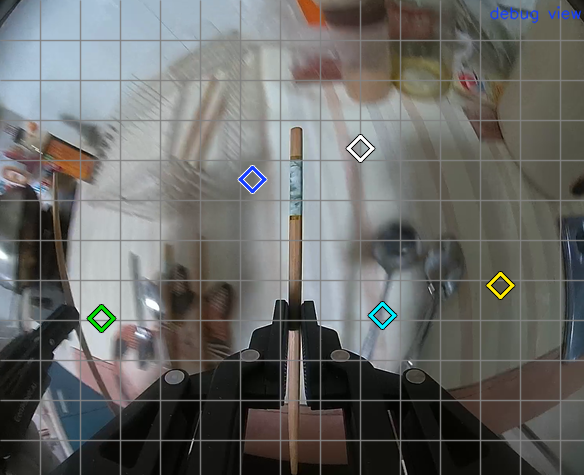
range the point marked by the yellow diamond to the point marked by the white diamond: 19.8 centimetres
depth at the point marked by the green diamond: 33.2 centimetres
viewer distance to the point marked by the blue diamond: 26.8 centimetres
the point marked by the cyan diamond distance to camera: 20.0 centimetres
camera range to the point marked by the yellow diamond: 16.6 centimetres
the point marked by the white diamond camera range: 23.4 centimetres
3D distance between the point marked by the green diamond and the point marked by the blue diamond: 37.5 centimetres
